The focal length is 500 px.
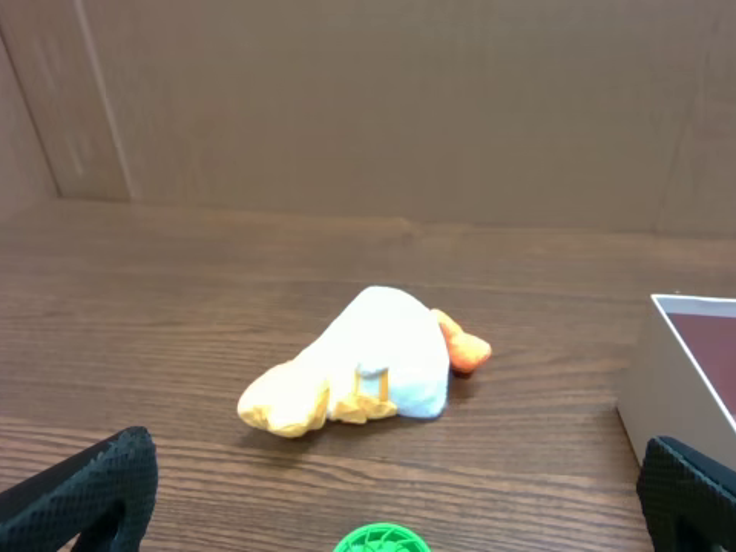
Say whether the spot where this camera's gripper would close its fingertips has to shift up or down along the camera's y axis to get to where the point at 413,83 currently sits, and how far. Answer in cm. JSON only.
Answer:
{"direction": "up", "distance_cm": 24.2}

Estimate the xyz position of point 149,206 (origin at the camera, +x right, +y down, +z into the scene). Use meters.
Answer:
(-0.283, -0.091, 0.667)

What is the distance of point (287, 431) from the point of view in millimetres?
283

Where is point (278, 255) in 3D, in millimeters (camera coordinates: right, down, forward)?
(-94, -22, 540)

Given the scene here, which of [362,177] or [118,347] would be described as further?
[362,177]

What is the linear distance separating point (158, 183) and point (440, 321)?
476 mm

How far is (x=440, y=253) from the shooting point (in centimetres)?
53.7

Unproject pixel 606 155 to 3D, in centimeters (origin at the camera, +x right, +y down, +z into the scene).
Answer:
(26.6, -13.4, 53.6)

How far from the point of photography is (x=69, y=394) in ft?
1.180

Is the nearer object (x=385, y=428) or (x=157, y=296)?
(x=385, y=428)

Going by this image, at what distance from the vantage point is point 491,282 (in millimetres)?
483

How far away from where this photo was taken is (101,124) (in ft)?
2.059

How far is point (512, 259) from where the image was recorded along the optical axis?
1.717ft

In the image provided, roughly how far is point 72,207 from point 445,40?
509mm

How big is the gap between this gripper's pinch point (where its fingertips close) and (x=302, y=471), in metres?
0.221

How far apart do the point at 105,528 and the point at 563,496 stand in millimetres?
258

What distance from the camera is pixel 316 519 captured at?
0.269 m

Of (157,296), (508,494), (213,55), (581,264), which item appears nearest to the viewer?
(508,494)

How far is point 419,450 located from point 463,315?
0.514ft

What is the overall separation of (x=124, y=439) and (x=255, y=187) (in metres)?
0.570

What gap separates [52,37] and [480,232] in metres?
0.534

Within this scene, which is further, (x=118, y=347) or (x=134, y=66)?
(x=134, y=66)

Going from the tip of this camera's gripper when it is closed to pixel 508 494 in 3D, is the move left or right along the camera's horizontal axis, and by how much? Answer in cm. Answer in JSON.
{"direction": "right", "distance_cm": 7.4}

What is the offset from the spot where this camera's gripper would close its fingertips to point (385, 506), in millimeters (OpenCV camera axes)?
(4, 93, 179)

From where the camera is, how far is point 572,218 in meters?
0.579

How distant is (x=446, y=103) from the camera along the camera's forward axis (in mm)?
540

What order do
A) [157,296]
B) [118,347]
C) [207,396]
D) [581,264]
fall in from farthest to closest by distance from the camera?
[581,264] > [157,296] > [118,347] > [207,396]
